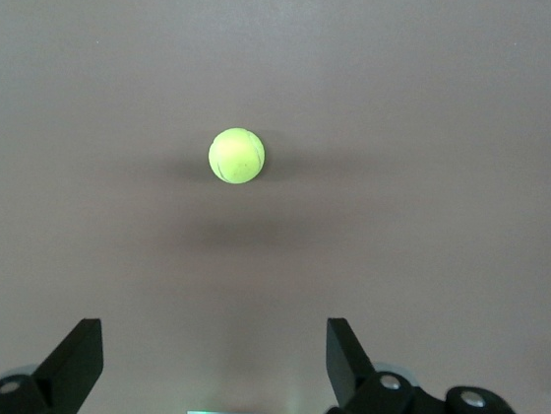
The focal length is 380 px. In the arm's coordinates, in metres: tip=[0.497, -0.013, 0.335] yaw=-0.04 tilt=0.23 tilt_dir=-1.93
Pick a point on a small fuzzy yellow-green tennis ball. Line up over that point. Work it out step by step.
Small fuzzy yellow-green tennis ball: at (235, 152)
Where the gripper would land: (249, 160)
Error right in the image ≈ -0.015 m
Error up in the image ≈ 0.010 m
Image right, in the arm's axes = (cos(yaw), sin(yaw)) = (cos(-0.04), sin(-0.04)) = (0.999, -0.040)
Image up, in the arm's axes = (-sin(yaw), cos(yaw)) = (0.040, 0.999)
Move = error right · image right + error up · image up = -0.015 · (0.999, -0.040) + 0.010 · (0.040, 0.999) = (-0.015, 0.011) m
Target = tip + move = (0.497, -0.013) + (-0.015, 0.011) = (0.482, -0.002) m
Distance to move = √((-0.015)² + 0.011²) = 0.019 m
Lined up before the move (within 0.02 m)? 0.019 < 0.02, so yes
